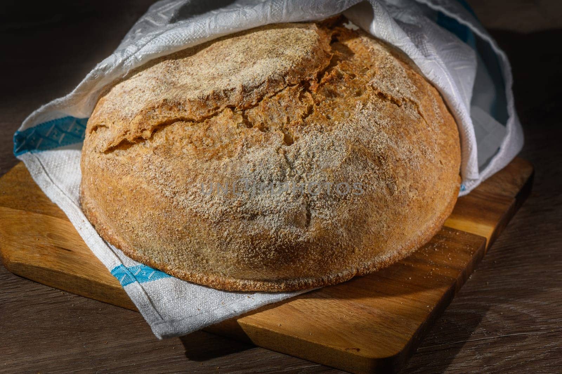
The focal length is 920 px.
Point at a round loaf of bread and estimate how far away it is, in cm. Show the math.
Pixel: (271, 159)
Endpoints: (83, 173), (457, 145)
Size in the image = sqrt((457 - 83)^2 + (173 - 145)^2) = 375 px
Real size: about 24.5 cm
Distance from the camera = focal length * real size / size in the image = 920 * 24.5 / 375 = 60.1 cm
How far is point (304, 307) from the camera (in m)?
0.591
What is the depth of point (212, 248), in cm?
58.2
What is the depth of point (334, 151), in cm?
58.2
